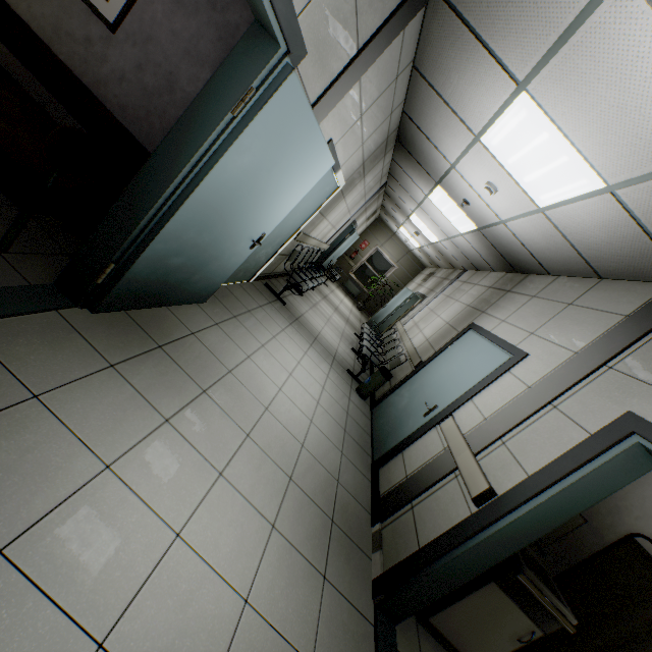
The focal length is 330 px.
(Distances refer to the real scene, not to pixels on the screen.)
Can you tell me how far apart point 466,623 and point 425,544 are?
0.76 meters

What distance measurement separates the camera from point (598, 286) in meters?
3.42

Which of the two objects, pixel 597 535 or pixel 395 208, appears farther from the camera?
pixel 395 208

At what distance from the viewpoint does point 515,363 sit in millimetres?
3410

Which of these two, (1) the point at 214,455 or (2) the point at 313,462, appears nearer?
(1) the point at 214,455

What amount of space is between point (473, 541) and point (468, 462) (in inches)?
26.5

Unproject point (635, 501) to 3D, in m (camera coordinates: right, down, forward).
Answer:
(2.62, 1.49, 2.76)

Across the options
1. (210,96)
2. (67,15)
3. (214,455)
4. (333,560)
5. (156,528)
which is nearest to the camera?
(156,528)

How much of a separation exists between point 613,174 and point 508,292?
2943 mm

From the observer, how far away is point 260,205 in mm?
2771

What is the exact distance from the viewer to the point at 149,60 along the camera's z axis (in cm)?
259

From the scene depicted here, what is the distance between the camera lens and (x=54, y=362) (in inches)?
72.2

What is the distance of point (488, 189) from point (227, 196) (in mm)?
3115

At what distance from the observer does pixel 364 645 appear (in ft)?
6.79

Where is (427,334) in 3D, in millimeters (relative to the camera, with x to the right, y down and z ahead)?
(2025, 173, 6512)

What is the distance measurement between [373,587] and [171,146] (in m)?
3.35

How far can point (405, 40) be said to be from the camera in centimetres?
279

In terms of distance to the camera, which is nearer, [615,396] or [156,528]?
[156,528]

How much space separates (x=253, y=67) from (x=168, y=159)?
27.6 inches

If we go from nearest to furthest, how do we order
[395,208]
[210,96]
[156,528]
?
[156,528], [210,96], [395,208]

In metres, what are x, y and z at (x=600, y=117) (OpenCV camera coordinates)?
(1.74, -1.32, 2.06)

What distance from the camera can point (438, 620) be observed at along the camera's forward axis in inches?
100

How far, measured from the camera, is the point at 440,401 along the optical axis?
3971 mm
